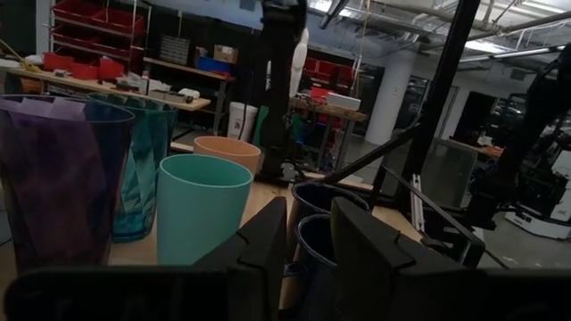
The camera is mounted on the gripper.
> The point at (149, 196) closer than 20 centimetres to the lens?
no
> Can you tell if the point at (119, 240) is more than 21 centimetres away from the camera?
yes
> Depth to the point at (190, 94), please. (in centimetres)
224.9 centimetres
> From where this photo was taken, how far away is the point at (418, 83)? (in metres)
5.080 metres
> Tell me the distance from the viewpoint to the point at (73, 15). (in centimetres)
325.9 centimetres
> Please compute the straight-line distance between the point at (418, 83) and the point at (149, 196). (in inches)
218.3 inches
